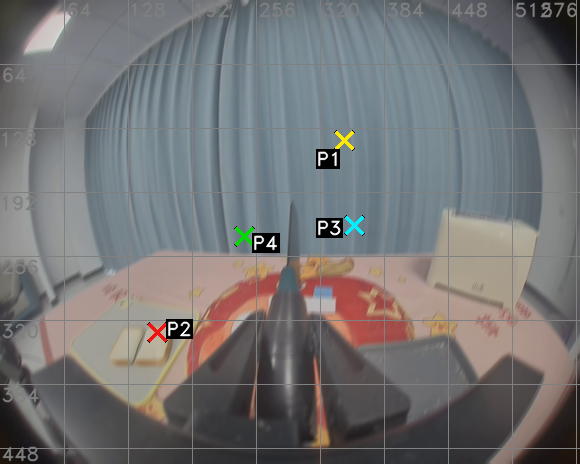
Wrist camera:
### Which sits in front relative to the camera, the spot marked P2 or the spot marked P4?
spot marked P2

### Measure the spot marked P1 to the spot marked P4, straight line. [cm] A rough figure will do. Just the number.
86

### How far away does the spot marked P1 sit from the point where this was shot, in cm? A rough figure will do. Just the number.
80

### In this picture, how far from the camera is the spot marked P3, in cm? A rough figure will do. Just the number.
92

